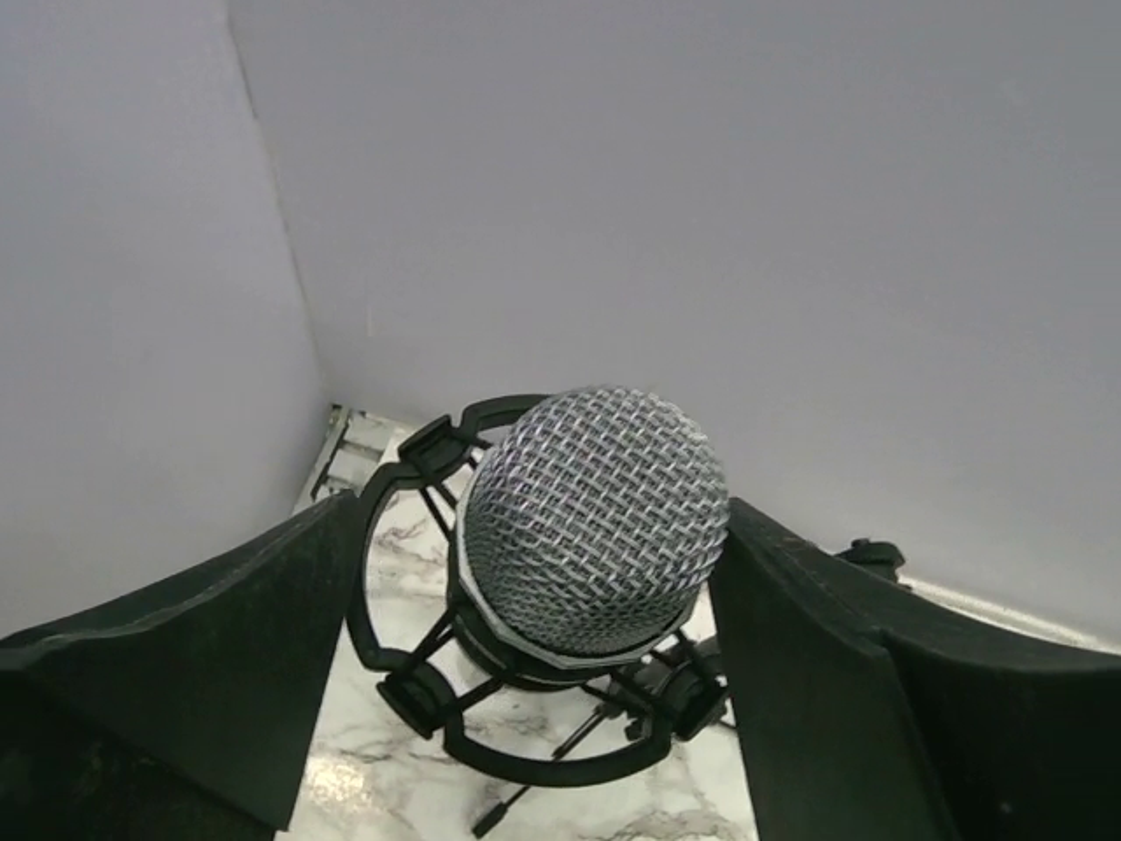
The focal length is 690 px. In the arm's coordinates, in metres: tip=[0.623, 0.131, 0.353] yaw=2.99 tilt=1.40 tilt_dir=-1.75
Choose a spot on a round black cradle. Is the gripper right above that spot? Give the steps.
Round black cradle: pixel (421, 447)
Where the gripper would land: (535, 515)
Gap right in the picture ≈ -0.027 m
Gap up in the picture ≈ 0.027 m
Picture right, in the arm's axes = (cos(yaw), sin(yaw)) = (cos(2.99), sin(2.99)) = (-0.989, 0.151)
Picture up, in the arm's axes = (-sin(yaw), cos(yaw)) = (-0.151, -0.989)
Move = gap right × picture right + gap up × picture up = -0.027 × (-0.989, 0.151) + 0.027 × (-0.151, -0.989) = (0.023, -0.031) m
Target = tip + move = (0.623, 0.131) + (0.023, -0.031) = (0.646, 0.100) m
Distance to move = √(0.023² + (-0.031)²) = 0.039 m
Lined up (within 0.02 m)? 0.039 ≥ 0.02, so no
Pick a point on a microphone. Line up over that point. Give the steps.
Microphone: pixel (596, 517)
Where the gripper would land: (535, 515)
Gap right in the picture ≈ 0.004 m
Gap up in the picture ≈ -0.017 m
Picture right, in the arm's axes = (cos(yaw), sin(yaw)) = (cos(2.99), sin(2.99)) = (-0.989, 0.151)
Picture up, in the arm's axes = (-sin(yaw), cos(yaw)) = (-0.151, -0.989)
Move = gap right × picture right + gap up × picture up = 0.004 × (-0.989, 0.151) + (-0.017) × (-0.151, -0.989) = (-0.001, 0.017) m
Target = tip + move = (0.623, 0.131) + (-0.001, 0.017) = (0.622, 0.148) m
Distance to move = √((-0.001)² + 0.017²) = 0.017 m
Lined up already (within 0.02 m)? 0.017 < 0.02, so yes
